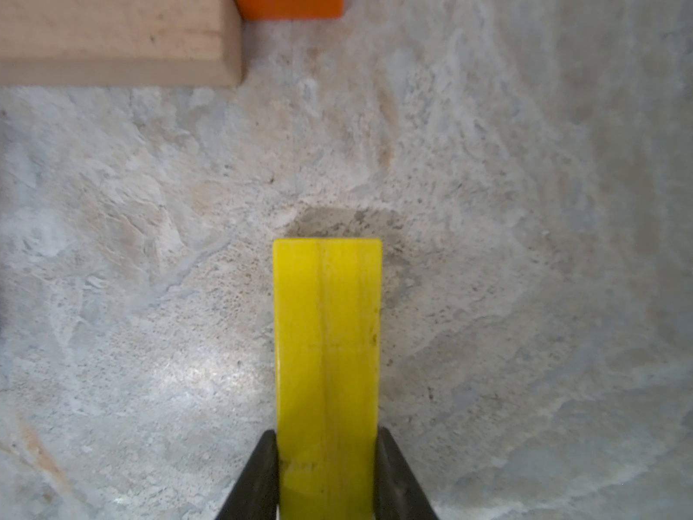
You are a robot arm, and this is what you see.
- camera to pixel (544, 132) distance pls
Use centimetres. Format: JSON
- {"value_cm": 9.6}
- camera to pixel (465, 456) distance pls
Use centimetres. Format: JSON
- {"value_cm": 10.3}
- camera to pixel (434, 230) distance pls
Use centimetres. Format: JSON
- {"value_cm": 9.7}
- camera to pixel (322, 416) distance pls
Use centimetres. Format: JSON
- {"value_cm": 8.0}
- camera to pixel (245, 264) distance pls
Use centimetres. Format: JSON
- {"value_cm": 9.4}
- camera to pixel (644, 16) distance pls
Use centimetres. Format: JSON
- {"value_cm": 9.5}
